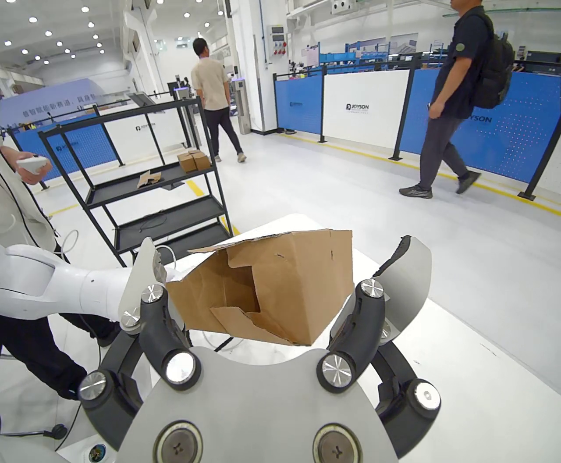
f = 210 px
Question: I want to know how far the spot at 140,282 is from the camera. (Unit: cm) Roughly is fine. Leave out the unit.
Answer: 10

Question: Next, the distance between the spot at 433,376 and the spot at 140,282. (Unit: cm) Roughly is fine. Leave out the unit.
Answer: 49

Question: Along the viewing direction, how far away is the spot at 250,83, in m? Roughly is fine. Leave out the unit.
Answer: 3.91

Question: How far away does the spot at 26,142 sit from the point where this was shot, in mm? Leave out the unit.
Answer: 3147

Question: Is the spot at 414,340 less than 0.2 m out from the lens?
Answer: no

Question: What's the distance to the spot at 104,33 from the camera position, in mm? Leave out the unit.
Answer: 4136

